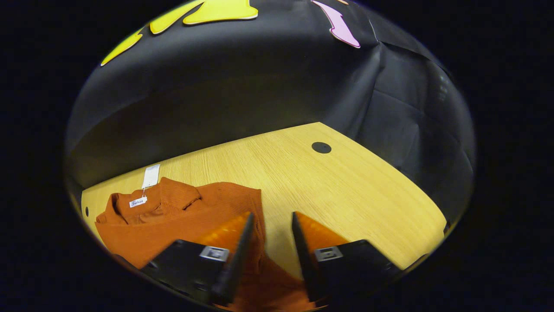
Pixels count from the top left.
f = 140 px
How far into the scene is the light wooden desk seen at x=346, y=186, counting from the camera?
A: 25.0cm
B: 13.0cm
C: 48.1cm
Answer: A
How far into the scene is the point at x=182, y=224, counting from the camera?
A: 16.0cm
B: 55.5cm
C: 29.8cm
Answer: A
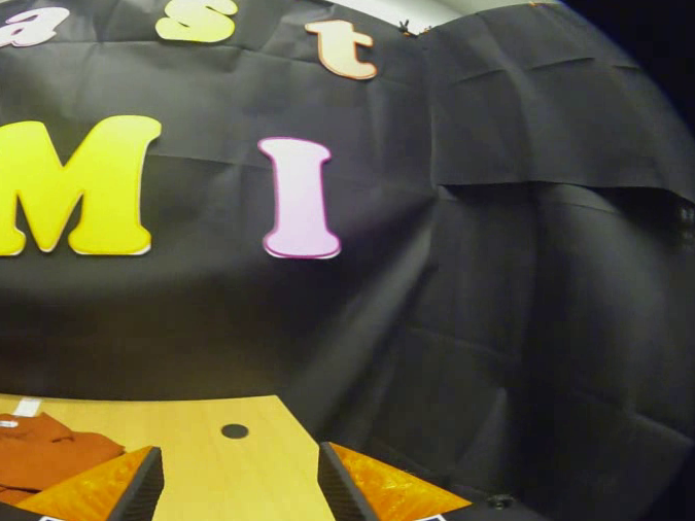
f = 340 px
How far into the scene is the black cloth wall seen at x=509, y=286, counting from the camera?
A: 71.3cm
B: 39.3cm
C: 235.2cm
D: 129.5cm
Answer: A
How far into the scene is the point at x=146, y=267, counting from the camera?
A: 56.4cm
B: 23.9cm
C: 86.6cm
D: 36.7cm
Answer: A
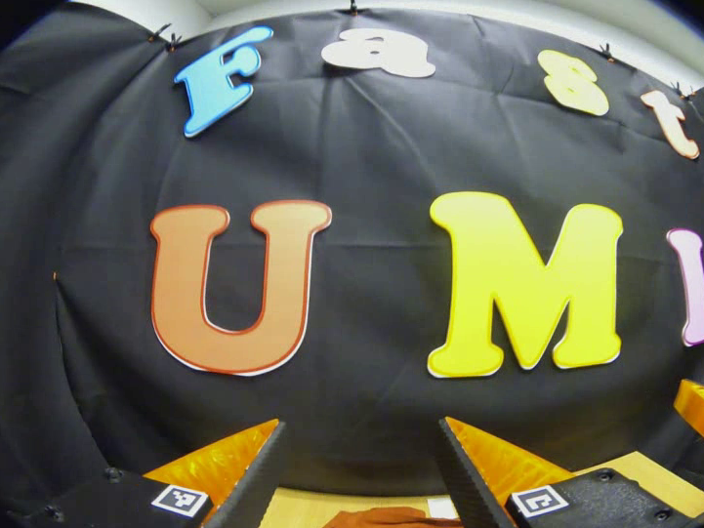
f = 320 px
How far into the scene is the point at x=330, y=163, counting from the camera?
A: 17.7cm
B: 29.1cm
C: 10.8cm
D: 47.7cm
Answer: D
How far into the scene is the point at x=382, y=140, counting from the camera?
A: 47.5cm
B: 25.3cm
Answer: A
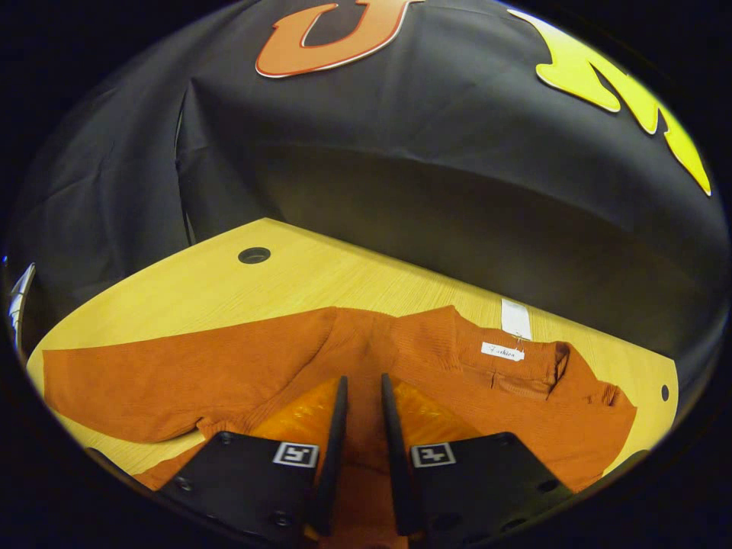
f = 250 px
How far into the scene is the wooden table seen at x=335, y=278, counting from the camera?
A: 11.6cm
B: 20.9cm
C: 37.5cm
D: 67.4cm
Answer: C
How far into the scene is the point at x=331, y=171, counting from the camera?
A: 71.5cm
B: 8.6cm
C: 35.2cm
D: 17.4cm
Answer: C
